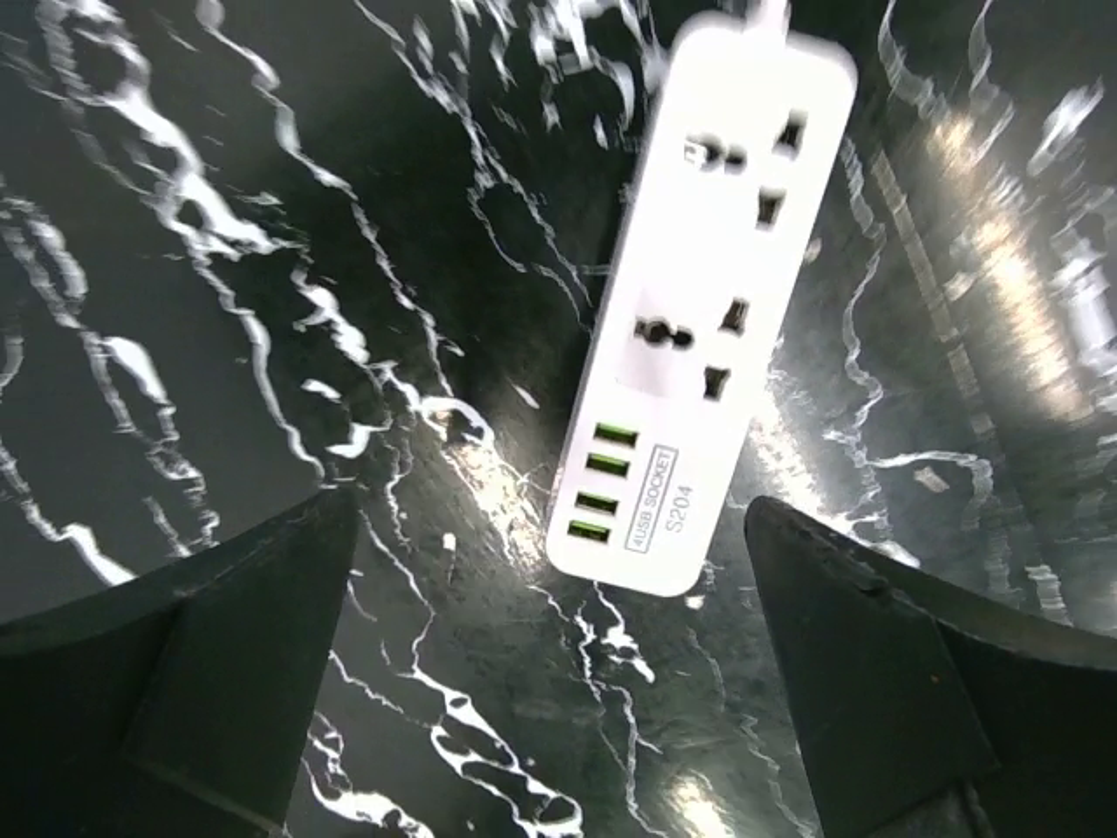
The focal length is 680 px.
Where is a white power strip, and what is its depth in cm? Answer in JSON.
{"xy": [754, 105], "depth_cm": 17.7}
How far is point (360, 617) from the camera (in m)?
0.250
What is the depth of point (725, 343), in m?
0.192
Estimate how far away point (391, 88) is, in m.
0.207
